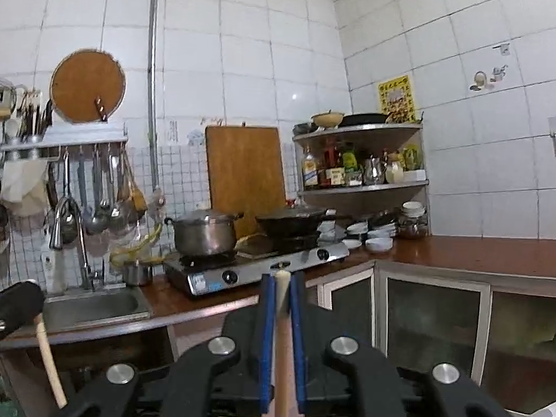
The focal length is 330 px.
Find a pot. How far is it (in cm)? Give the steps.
Location: (203, 232)
Endpoints: (203, 209), (206, 256)
Size in pixels = √((206 - 203)² + (256 - 209)²) = 47 px
Actual size ≈ 17.3 cm
Distance from the camera = focal length × actual size / size in pixels = 330 × 17.3 / 47 = 121.5 cm
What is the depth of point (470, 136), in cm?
148.7
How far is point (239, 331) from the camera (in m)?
0.088
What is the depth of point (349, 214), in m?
1.978
